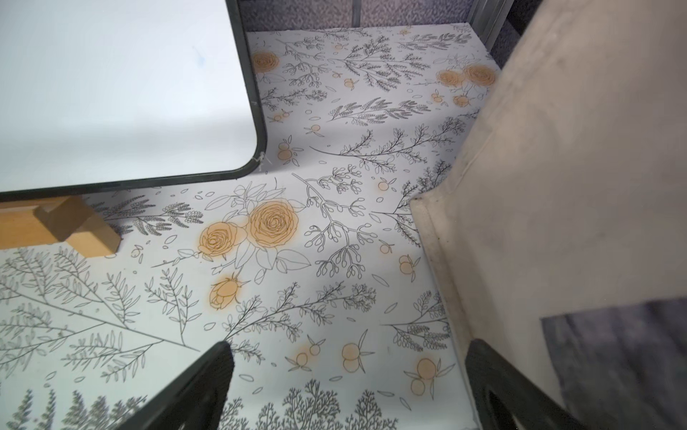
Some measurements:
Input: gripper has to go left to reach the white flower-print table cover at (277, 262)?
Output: yes
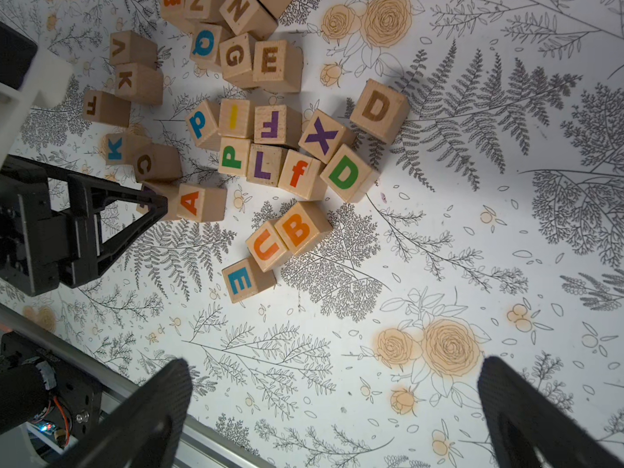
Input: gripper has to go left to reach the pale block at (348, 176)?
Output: no
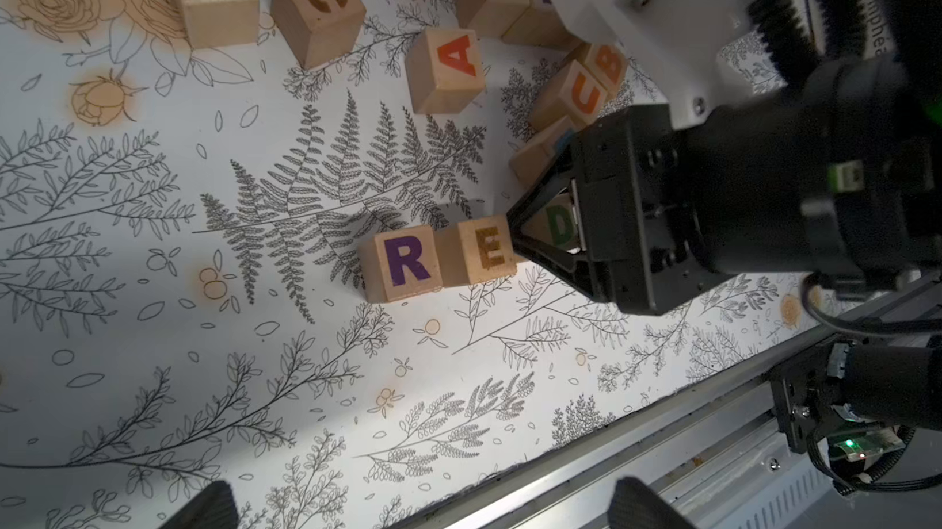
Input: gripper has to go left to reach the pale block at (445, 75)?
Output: no
